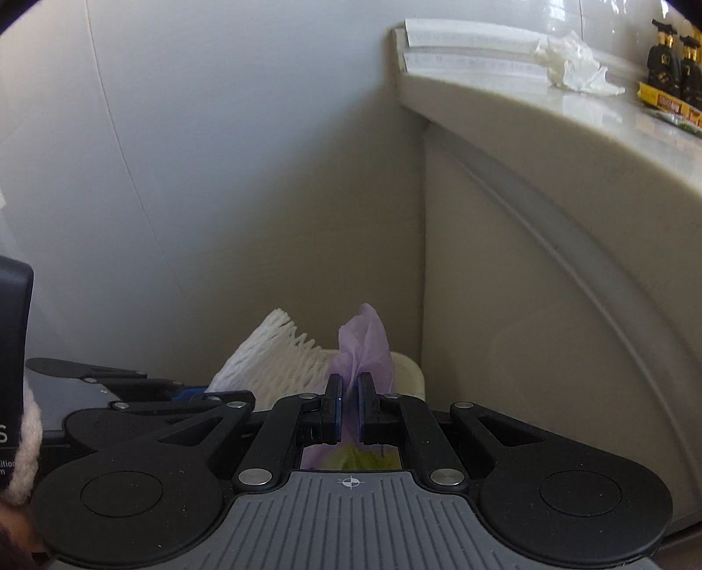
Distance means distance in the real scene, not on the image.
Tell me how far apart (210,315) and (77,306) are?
25.2cm

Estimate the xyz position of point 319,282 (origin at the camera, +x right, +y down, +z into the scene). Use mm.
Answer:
(-46, -27, 437)

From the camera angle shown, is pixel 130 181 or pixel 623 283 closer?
pixel 623 283

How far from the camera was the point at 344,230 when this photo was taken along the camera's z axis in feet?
1.298

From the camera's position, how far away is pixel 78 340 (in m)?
0.448

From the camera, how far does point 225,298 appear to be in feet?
1.427

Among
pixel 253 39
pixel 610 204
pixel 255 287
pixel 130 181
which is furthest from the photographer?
pixel 255 287

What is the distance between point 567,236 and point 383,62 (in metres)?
0.273

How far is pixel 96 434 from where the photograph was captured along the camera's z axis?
8.5 cm

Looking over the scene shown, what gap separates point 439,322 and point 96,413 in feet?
1.177

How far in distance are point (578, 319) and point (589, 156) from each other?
7.8 cm

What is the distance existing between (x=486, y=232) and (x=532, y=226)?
0.064 meters

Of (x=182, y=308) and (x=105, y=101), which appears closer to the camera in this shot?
(x=105, y=101)

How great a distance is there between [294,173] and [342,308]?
0.660 feet

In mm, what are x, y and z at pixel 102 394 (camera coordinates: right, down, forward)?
(-116, 42, 116)

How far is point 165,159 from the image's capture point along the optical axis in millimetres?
307

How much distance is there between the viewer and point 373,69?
0.913 ft

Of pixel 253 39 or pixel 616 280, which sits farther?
pixel 253 39

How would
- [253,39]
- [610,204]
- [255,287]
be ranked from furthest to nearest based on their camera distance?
[255,287] > [253,39] > [610,204]

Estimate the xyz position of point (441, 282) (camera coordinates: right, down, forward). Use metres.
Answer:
(0.097, -0.023, 0.361)

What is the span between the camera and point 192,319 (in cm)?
45.1

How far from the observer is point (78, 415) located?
9.2 centimetres

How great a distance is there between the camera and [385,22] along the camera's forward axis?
0.245 meters
